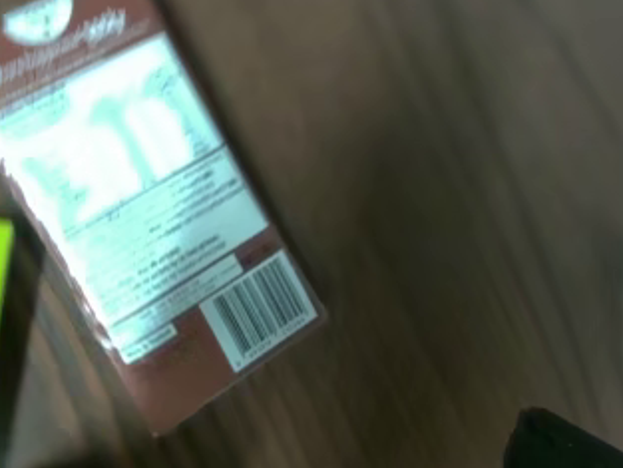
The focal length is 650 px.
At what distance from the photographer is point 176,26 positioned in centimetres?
25.4

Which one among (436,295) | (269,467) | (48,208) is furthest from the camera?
(436,295)

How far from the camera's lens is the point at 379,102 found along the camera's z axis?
290 millimetres

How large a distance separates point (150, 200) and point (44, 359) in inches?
2.86

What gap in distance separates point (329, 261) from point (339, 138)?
53 mm

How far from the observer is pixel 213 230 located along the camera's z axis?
22.8 centimetres

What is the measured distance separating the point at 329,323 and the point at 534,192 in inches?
4.72

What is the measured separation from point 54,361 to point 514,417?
0.667ft

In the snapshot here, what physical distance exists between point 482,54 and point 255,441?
0.660ft

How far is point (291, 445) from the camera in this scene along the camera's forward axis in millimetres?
265

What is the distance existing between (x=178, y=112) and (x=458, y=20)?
0.152 metres

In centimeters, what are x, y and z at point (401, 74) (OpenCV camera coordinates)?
(3.8, -7.1, 29.6)

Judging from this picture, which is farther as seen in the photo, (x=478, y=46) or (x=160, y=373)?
(x=478, y=46)

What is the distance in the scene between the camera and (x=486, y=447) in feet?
0.993

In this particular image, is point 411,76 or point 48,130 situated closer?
point 48,130

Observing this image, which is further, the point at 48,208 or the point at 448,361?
the point at 448,361

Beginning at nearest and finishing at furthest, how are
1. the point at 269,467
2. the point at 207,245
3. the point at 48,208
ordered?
the point at 48,208 < the point at 207,245 < the point at 269,467

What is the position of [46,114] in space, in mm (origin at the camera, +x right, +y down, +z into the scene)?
(-89, -40, 205)

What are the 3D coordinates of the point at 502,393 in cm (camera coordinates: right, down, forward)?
(8.3, 7.1, 30.7)

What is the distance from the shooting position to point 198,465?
24.9 centimetres

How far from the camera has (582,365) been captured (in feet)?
1.071

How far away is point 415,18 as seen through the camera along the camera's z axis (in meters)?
0.300

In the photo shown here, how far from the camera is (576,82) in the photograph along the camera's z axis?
1.098ft
